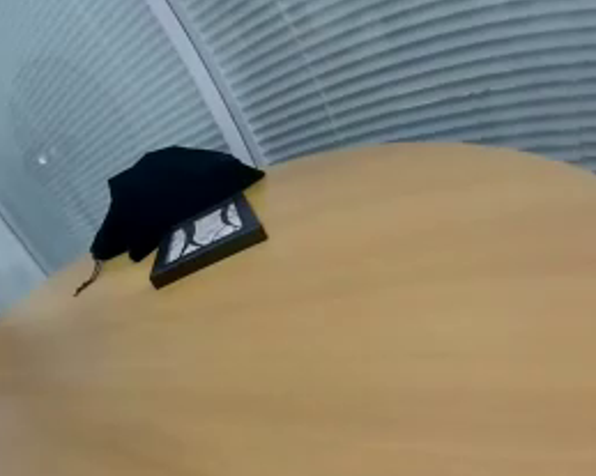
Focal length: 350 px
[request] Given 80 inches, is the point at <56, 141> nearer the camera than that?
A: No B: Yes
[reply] B
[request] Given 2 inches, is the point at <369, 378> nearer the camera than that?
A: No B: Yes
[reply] A
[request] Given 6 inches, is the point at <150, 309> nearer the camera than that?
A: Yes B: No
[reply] B
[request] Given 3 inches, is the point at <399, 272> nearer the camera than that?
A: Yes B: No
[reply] B
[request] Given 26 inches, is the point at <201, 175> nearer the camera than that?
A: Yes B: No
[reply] A
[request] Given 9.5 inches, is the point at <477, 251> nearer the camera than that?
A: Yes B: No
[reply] A
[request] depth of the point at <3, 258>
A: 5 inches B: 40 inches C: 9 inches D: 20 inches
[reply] B
